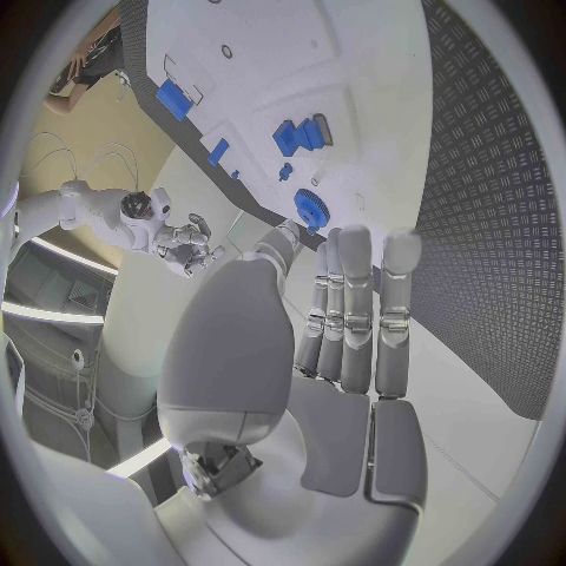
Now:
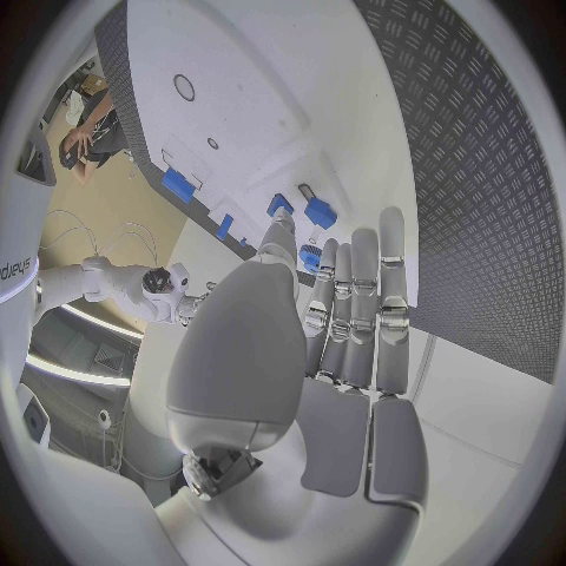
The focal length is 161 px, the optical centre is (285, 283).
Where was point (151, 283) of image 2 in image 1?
[130, 207]
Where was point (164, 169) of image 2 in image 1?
[160, 82]
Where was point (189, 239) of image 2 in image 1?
[174, 168]
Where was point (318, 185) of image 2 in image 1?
[336, 119]
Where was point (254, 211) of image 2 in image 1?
[254, 138]
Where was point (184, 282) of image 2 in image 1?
[165, 209]
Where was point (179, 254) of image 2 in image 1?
[162, 181]
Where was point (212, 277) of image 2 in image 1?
[196, 208]
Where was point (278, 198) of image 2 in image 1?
[287, 125]
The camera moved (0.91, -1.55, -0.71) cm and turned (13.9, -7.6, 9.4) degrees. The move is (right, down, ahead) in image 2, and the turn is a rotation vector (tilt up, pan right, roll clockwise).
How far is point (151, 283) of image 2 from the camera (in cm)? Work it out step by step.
In image 1: (130, 207)
Lens distortion: too large to triangulate
Depth: about 27.2 cm
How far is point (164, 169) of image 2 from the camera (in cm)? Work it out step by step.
In image 1: (160, 82)
Lens distortion: too large to triangulate
Depth: about 22.9 cm
